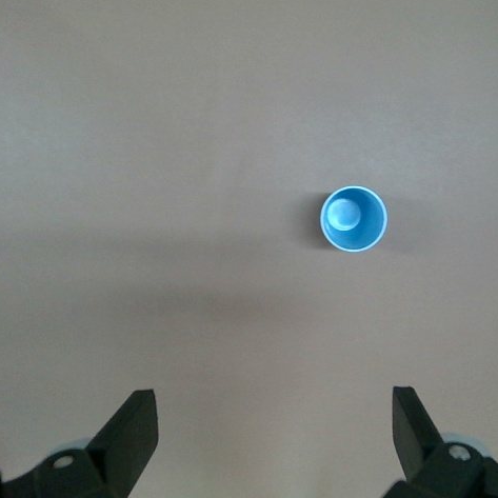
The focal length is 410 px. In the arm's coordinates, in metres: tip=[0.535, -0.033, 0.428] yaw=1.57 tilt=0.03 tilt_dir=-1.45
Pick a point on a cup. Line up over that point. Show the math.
Cup: pixel (354, 216)
Where the gripper would land: (299, 252)
Gap right in the picture ≈ 0.079 m
Gap up in the picture ≈ 0.052 m
Picture right, in the arm's axes = (cos(yaw), sin(yaw)) = (cos(1.57), sin(1.57)) = (0.001, 1.000)
Picture up, in the arm's axes = (-sin(yaw), cos(yaw)) = (-1.000, 0.001)
Move = gap right × picture right + gap up × picture up = 0.079 × (0.001, 1.000) + 0.052 × (-1.000, 0.001) = (-0.052, 0.079) m
Goal = tip + move = (0.535, -0.033) + (-0.052, 0.079) = (0.483, 0.046) m
Length of the move = √((-0.052)² + 0.079²) = 0.095 m
Lined up before moving (within 0.02 m)? 0.095 ≥ 0.02, so no
